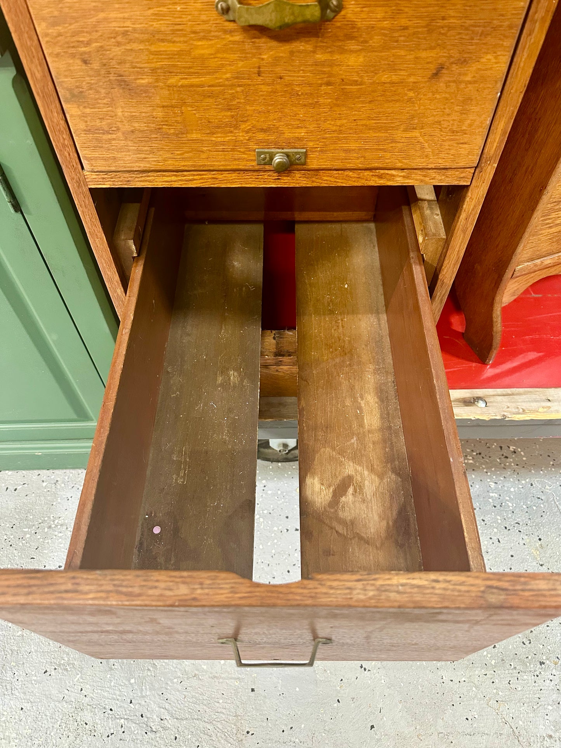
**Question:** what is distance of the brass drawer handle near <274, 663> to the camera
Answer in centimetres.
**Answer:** 78.3cm.

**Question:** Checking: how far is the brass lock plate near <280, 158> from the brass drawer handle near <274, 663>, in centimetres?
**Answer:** 50.5cm.

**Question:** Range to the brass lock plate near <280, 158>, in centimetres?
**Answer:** 75.1cm.

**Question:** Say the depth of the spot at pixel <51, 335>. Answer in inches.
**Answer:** 40.0in.

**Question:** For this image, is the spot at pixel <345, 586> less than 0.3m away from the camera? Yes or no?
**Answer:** No.

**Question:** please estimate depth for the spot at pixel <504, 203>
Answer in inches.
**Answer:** 39.5in.

